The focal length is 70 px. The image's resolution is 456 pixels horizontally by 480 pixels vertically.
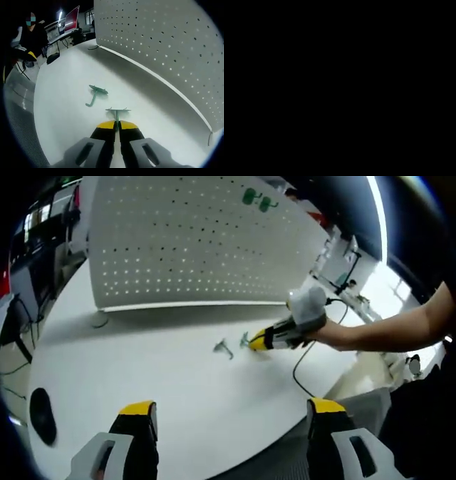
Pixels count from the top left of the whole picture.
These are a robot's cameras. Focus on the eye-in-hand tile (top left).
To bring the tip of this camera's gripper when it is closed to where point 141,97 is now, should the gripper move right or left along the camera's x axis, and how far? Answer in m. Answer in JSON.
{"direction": "right", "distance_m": 0.044}

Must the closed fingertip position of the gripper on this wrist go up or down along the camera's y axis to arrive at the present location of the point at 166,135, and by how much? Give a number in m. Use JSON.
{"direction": "down", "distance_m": 0.041}

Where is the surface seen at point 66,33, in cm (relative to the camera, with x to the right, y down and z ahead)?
(-46.9, -49.5, 43.6)

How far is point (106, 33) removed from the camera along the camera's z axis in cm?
25.3

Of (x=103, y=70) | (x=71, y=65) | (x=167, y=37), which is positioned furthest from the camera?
(x=71, y=65)

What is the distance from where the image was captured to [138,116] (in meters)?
0.127

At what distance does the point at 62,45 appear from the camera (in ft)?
8.516

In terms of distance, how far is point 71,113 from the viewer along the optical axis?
0.126m

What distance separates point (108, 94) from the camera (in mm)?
159

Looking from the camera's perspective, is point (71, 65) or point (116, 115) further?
point (71, 65)

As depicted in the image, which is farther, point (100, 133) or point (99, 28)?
point (99, 28)

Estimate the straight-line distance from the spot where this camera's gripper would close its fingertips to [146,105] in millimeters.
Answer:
54

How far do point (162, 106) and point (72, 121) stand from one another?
0.625ft

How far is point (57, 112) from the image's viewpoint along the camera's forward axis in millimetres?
122

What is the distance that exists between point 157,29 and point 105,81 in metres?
0.186

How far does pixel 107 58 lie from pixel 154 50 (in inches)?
6.60

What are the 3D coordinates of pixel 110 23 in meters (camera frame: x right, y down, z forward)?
(-0.024, -0.231, 0.202)

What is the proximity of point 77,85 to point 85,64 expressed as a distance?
97mm

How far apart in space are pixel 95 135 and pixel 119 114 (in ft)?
0.247

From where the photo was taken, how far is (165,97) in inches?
6.01

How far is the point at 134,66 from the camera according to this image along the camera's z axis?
0.740 feet

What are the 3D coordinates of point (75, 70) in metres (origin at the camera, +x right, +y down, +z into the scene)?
(-0.138, -0.050, 0.217)

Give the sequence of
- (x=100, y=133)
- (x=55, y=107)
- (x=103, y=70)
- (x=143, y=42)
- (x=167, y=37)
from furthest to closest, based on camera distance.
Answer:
(x=103, y=70) → (x=143, y=42) → (x=55, y=107) → (x=167, y=37) → (x=100, y=133)

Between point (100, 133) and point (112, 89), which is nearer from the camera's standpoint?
point (100, 133)

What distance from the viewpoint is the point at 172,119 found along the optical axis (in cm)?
11.4

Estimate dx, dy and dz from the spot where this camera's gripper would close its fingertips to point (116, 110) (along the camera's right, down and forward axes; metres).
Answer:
(-0.011, -0.010, 0.006)

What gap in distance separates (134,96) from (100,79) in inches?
3.73
